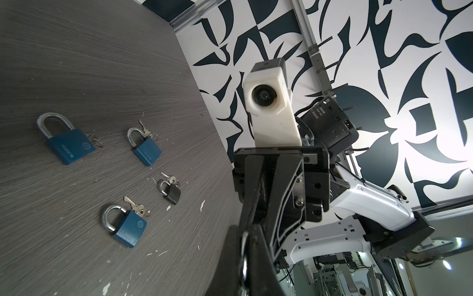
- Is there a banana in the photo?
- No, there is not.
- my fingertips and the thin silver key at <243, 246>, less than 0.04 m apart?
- yes
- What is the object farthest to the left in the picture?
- A blue padlock.
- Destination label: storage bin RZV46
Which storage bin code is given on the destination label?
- The storage bin code given is RZV46.
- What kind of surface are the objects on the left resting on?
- They are resting on a dark surface with a wood-grain appearance.
